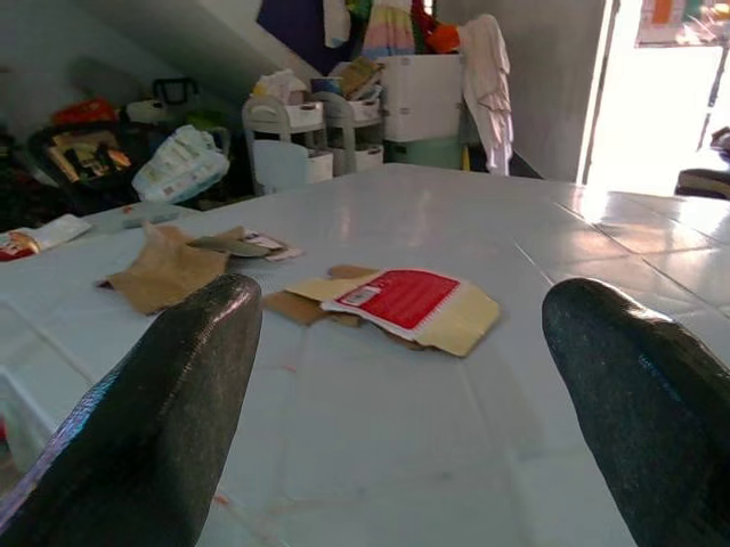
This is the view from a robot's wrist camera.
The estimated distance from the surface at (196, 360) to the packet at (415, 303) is 28.9 centimetres.
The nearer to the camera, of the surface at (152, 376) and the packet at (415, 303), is the surface at (152, 376).
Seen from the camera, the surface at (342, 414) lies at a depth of 25.7 centimetres.
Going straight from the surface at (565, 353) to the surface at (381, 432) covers 16.8 centimetres.
